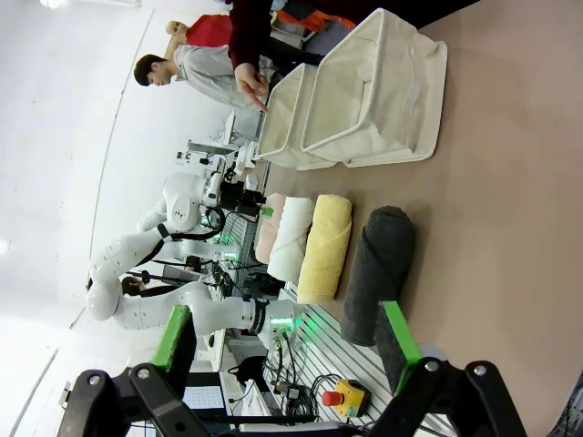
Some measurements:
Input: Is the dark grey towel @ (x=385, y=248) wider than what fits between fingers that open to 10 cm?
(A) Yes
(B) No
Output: B
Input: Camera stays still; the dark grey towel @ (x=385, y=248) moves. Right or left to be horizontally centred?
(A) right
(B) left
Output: B
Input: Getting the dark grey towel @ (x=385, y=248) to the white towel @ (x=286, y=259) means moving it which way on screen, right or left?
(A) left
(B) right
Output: A
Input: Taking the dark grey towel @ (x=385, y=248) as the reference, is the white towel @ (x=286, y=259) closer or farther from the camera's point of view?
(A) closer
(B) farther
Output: B
